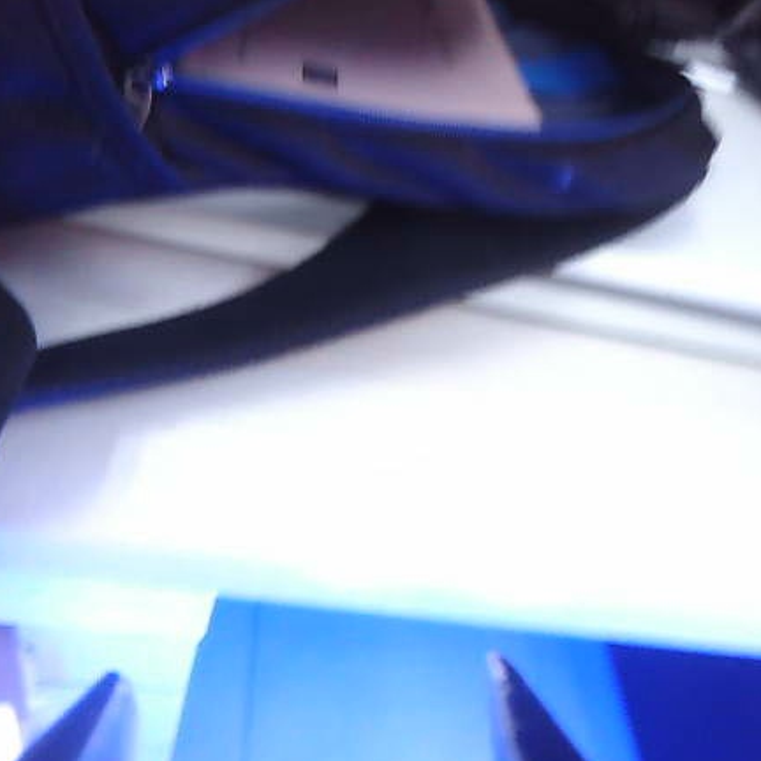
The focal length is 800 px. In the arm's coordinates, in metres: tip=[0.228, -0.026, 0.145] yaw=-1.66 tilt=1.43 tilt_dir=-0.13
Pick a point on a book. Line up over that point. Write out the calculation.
Book: pixel (365, 46)
Going straight down, the gripper lands: below the image
Offset right in the image ≈ 0.002 m
Offset up in the image ≈ 0.329 m
Image right, in the arm's axes = (cos(yaw), sin(yaw)) = (cos(-1.66), sin(-1.66)) = (-0.089, -0.996)
Image up, in the arm's axes = (-sin(yaw), cos(yaw)) = (0.996, -0.089)
Move = offset right × image right + offset up × image up = 0.002 × (-0.089, -0.996) + 0.329 × (0.996, -0.089) = (0.328, -0.031) m
Target = tip + move = (0.228, -0.026) + (0.328, -0.031) = (0.556, -0.057) m
Distance to move = √(0.328² + (-0.031)²) = 0.329 m
Lined up before the move (within 0.02 m)? 0.329 ≥ 0.02, so no
